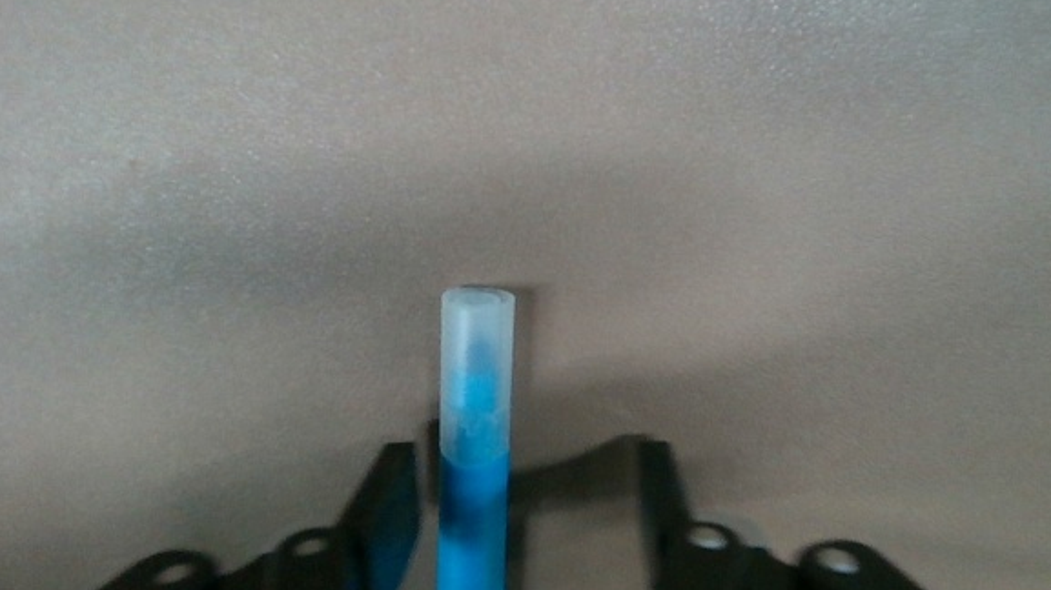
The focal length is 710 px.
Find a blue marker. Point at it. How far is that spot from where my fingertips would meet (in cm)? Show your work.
Where the fingertips would meet: at (526, 476), depth ≈ 16.4 cm
Blue marker: at (474, 481), depth ≈ 14.7 cm
Forward = object depth − fingertip depth = 14.7 − 16.4 = -1.7 cm
Right of the fingertips ≈ -1.0 cm
Down from the fingertips ≈ -0.5 cm
Straight-line distance = √(forward² + right² + down²) = √((-1.7)² + (-1.0)² + (-0.5)²) = 2.0 cm
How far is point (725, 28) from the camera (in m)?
0.142
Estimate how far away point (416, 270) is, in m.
0.153
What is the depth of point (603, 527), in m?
0.162
